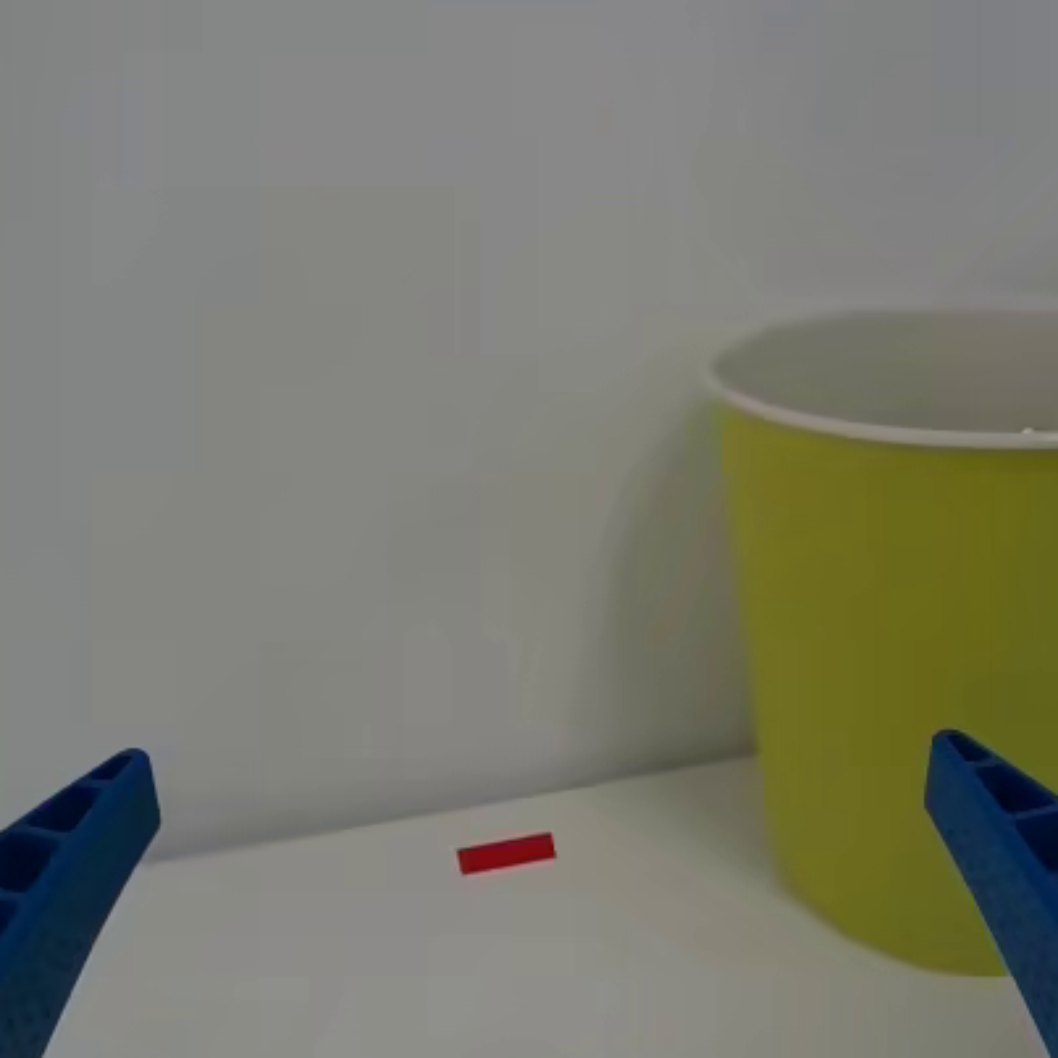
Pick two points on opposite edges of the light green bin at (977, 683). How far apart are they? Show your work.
Actual size ≈ 28.4 cm
Opposite edges: (946, 311), (946, 972)
Size in pixels = 972 - 311 = 661 px
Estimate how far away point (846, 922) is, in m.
0.42
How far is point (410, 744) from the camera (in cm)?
51.8
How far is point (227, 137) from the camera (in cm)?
41.2
